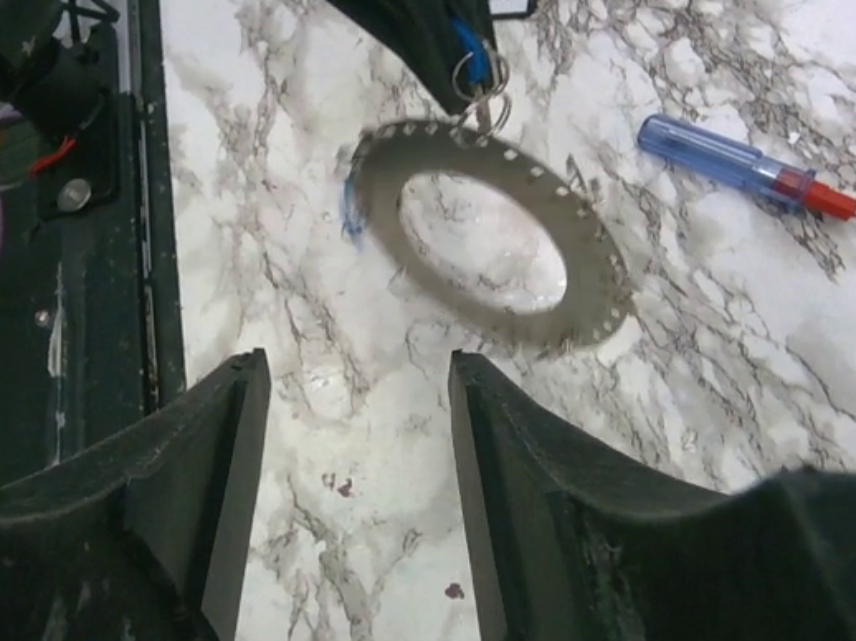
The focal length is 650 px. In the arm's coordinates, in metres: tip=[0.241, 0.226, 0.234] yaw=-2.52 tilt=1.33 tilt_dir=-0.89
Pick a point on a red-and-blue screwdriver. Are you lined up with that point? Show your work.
Red-and-blue screwdriver: at (721, 159)
Going straight down, the gripper lands at: (476, 497)
Offset right in the picture ≈ 0.152 m
Offset up in the picture ≈ 0.171 m
Picture right, in the arm's axes = (cos(yaw), sin(yaw)) = (cos(-2.52), sin(-2.52)) = (-0.813, -0.582)
Picture up, in the arm's axes = (-sin(yaw), cos(yaw)) = (0.582, -0.813)
Move = offset right × picture right + offset up × picture up = 0.152 × (-0.813, -0.582) + 0.171 × (0.582, -0.813) = (-0.024, -0.227) m
Goal = tip + move = (0.241, 0.226) + (-0.024, -0.227) = (0.217, -0.001) m
Length of the move = √((-0.024)² + (-0.227)²) = 0.228 m
Lined up (within 0.02 m)? 0.228 ≥ 0.02, so no
